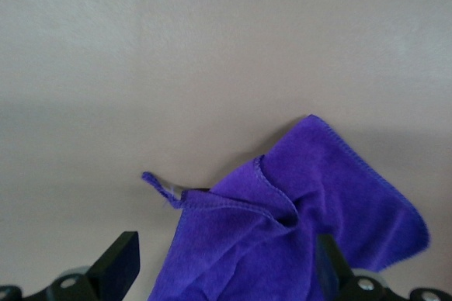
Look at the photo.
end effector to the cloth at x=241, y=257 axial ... 0.094 meters
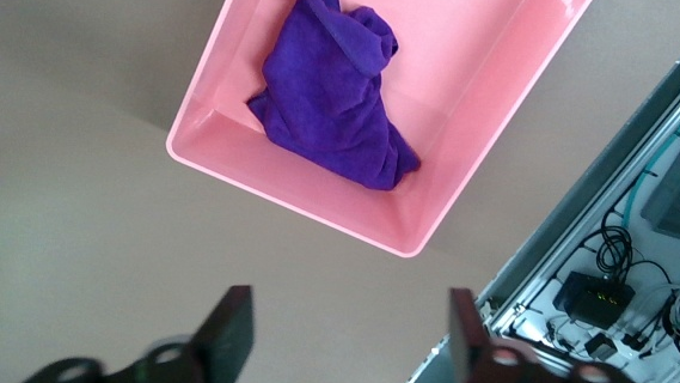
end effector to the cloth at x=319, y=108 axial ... 0.296 meters
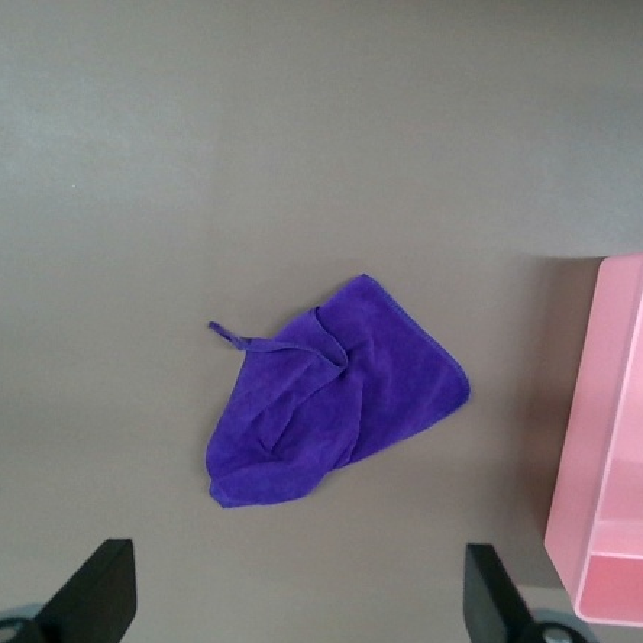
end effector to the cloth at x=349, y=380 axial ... 0.364 meters
